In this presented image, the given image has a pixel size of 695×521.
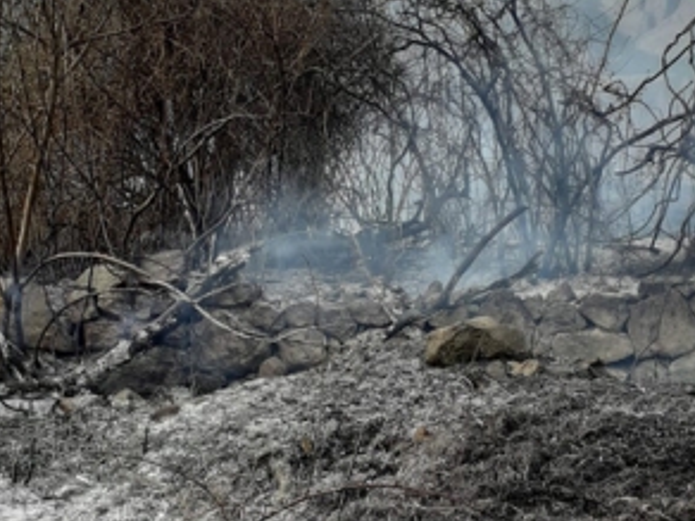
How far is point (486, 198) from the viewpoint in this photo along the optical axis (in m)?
8.82

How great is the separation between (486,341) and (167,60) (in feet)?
10.9

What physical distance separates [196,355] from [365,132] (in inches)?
138

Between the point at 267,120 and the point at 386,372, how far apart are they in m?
2.79

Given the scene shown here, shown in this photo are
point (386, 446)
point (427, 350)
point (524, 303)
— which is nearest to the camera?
point (386, 446)

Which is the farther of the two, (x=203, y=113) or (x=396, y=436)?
(x=203, y=113)

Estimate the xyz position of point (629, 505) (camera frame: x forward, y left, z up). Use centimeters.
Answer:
(320, -87, -75)

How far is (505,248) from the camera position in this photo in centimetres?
821

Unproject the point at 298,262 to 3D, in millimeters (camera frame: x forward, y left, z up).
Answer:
(8282, 377, -20)

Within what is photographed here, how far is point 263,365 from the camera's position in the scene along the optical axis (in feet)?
20.1

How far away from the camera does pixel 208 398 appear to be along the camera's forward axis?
5.15m

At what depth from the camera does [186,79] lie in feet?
23.9

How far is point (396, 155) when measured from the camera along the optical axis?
8.87 meters

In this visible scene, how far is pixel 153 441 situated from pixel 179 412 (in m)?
0.40

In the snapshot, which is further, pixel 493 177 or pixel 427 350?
pixel 493 177

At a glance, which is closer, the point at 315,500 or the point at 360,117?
the point at 315,500

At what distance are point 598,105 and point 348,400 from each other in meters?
3.75

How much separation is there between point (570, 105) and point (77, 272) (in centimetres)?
370

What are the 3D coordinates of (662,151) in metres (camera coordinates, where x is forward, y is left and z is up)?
(6.70, -2.02, 0.70)

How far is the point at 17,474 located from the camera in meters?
4.14

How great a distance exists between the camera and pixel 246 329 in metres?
6.14

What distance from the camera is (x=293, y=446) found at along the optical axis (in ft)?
13.5

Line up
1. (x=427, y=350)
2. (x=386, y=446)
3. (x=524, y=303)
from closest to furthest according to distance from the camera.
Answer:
(x=386, y=446)
(x=427, y=350)
(x=524, y=303)
